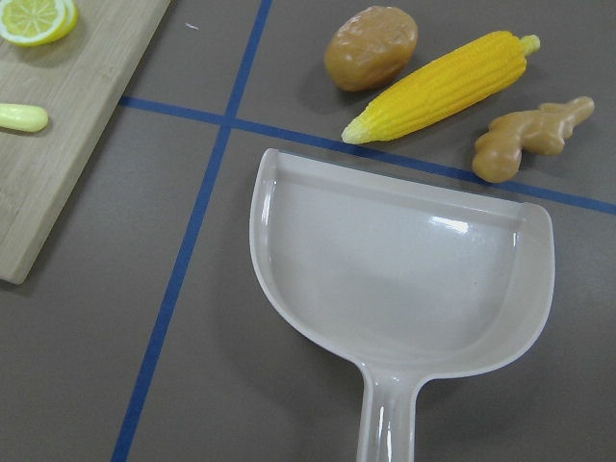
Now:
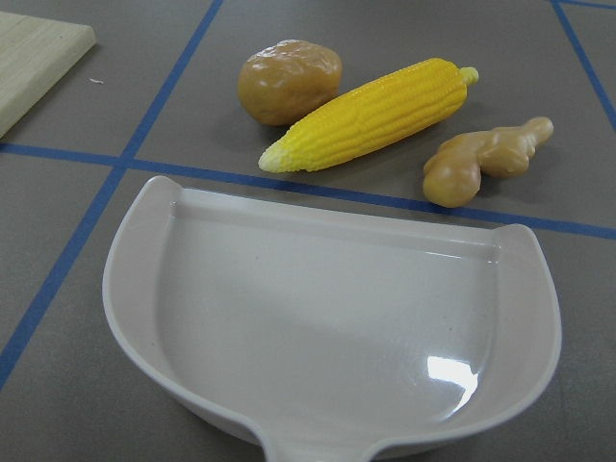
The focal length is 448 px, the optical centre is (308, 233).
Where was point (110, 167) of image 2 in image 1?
[217, 126]
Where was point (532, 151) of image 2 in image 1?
[569, 133]
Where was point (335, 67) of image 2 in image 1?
[412, 38]
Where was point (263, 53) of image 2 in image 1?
[350, 27]
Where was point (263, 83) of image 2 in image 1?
[348, 58]
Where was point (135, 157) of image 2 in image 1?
[236, 116]
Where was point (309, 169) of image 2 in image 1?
[382, 140]
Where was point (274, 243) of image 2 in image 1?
[351, 206]
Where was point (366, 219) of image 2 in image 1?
[423, 189]
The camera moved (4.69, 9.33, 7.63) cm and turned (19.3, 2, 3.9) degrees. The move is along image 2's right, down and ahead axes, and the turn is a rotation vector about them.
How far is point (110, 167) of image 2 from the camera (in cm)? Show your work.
In image 1: (217, 126)
Lens distortion: small
Without the rotation = (217, 126) rotated by (-19.3, -2, -3.9) degrees = (201, 286)
Disparity in y = 286 − 167 = 119 px
Pixels from centre = 286 − 233 = 53 px
Depth = (focal length × move down − pixels from centre × move ahead) ÷ disparity = (448 × 9.33 − 53 × 7.63) ÷ 119 = (4179.84 − 404.39) ÷ 119 = 3775.45 ÷ 119 = 31.7 cm
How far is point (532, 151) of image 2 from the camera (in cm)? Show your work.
In image 1: (569, 133)
Lens distortion: small
Without the rotation = (569, 133) rotated by (-19.3, -2, -3.9) degrees = (541, 270)
Disparity in y = 270 − 151 = 119 px
Pixels from centre = 270 − 233 = 37 px
Depth = (focal length × move down − pixels from centre × move ahead) ÷ disparity = (448 × 9.33 − 37 × 7.63) ÷ 119 = (4179.84 − 282.31) ÷ 119 = 3897.53 ÷ 119 = 32.8 cm
